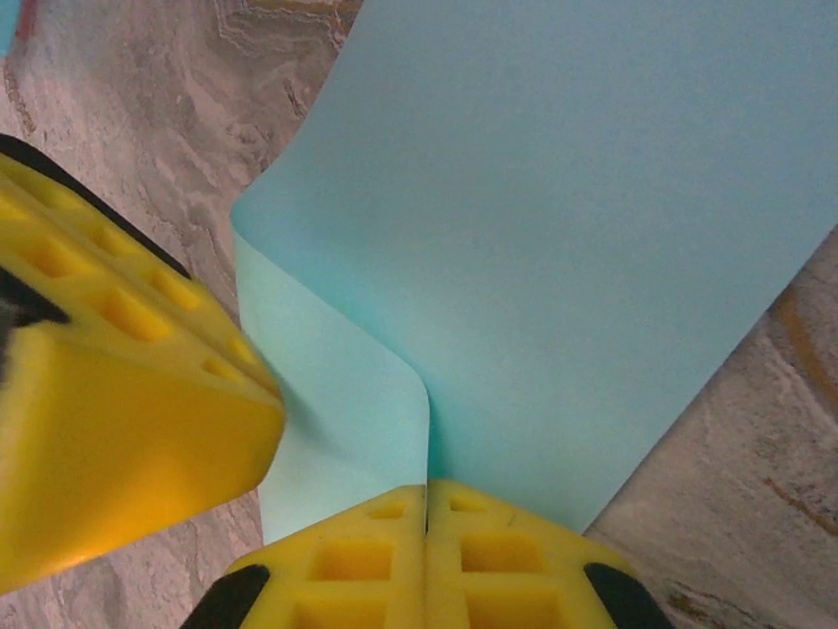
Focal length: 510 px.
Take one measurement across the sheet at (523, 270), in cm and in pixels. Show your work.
Real span ≈ 11.3 cm
Edges: (236, 270), (799, 270)
Span in the image = 799 − 236 = 563 px
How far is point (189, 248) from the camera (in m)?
0.143
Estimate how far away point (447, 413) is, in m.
0.096
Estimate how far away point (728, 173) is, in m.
0.073
